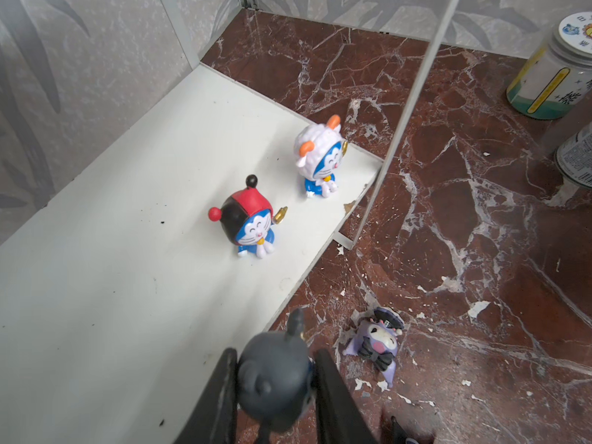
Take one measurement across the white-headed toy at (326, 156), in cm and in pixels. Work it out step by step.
Real size ≈ 3.0 cm
Opposite edges: (296, 166), (345, 151)
Apparent size = √((345 − 296)² + (166 − 151)²) = 51 px
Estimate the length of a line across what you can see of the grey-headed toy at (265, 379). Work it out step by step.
Real size ≈ 2.5 cm
Opposite edges: (237, 386), (313, 369)
Apparent size = √((313 − 237)² + (386 − 369)²) = 78 px
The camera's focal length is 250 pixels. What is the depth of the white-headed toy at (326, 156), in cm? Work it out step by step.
Depth = focal length × real size ÷ apparent size = 250 × 3.0 ÷ 51 = 14.7 cm
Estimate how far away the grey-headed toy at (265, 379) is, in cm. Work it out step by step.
Depth = focal length × real size ÷ apparent size = 250 × 2.5 ÷ 78 = 8.0 cm
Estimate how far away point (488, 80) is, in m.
0.396
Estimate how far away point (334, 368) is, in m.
0.081
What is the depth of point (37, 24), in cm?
32.0
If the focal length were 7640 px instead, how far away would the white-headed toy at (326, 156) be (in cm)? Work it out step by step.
Depth = focal length × real size ÷ apparent size = 7640 × 3.0 ÷ 51 = 449.4 cm
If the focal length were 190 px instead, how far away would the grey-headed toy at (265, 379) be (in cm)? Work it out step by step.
Depth = focal length × real size ÷ apparent size = 190 × 2.5 ÷ 78 = 6.1 cm
